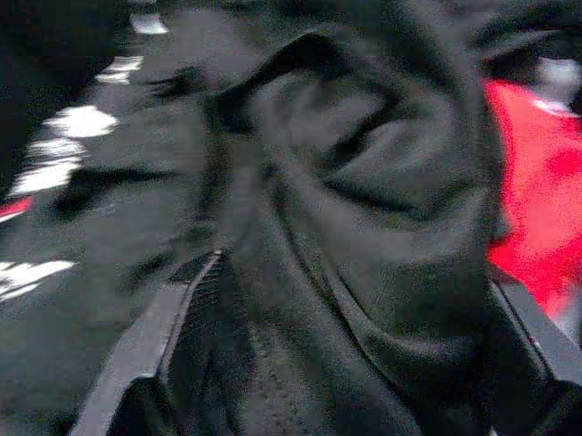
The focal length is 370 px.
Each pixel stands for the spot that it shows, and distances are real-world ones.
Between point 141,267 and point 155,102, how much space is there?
0.283 ft

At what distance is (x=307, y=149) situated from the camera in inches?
4.51

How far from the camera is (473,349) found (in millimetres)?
78

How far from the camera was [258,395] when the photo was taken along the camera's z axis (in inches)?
3.49

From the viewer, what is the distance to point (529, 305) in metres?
0.074

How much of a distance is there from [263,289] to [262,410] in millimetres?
29

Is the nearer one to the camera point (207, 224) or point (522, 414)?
point (522, 414)

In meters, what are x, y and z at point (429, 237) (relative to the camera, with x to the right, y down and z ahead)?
(0.029, 0.004, 0.079)

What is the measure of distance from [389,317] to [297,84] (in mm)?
80

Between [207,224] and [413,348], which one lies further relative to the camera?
[207,224]

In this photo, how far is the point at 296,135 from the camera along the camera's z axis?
118 millimetres

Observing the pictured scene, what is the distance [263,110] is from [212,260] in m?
0.052

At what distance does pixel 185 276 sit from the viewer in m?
0.093

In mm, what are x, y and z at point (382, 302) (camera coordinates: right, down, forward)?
(19, 18, 79)

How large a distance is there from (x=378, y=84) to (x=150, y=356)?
0.091 m

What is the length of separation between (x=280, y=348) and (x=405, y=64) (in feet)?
0.268

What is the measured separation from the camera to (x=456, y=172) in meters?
0.082

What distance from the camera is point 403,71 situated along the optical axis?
0.333 feet

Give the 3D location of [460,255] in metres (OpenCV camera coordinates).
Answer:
(0.034, 0.007, 0.074)

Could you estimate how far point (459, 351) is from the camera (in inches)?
3.06

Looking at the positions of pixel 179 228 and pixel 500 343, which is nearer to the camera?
pixel 500 343
